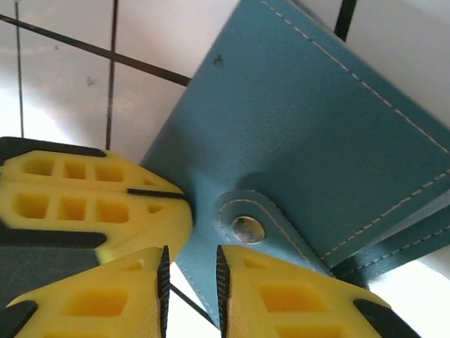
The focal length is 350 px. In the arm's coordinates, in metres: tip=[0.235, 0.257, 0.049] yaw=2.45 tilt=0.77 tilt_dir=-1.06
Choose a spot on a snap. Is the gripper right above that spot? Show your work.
Snap: pixel (247, 227)
Going straight down, the gripper lands at: (231, 239)
Offset right in the picture ≈ 0.006 m
Offset up in the picture ≈ 0.005 m
Picture right, in the arm's axes = (cos(yaw), sin(yaw)) = (cos(2.45), sin(2.45)) = (-0.770, 0.638)
Picture up, in the arm's axes = (-sin(yaw), cos(yaw)) = (-0.638, -0.770)
Move = offset right · picture right + offset up · picture up = 0.006 · (-0.770, 0.638) + 0.005 · (-0.638, -0.770) = (-0.008, 0.000) m
Goal = tip + move = (0.235, 0.257) + (-0.008, 0.000) = (0.227, 0.257) m
Length of the move = √((-0.008)² + 0.000²) = 0.008 m
Lined up (within 0.02 m)? 0.008 < 0.02, so yes
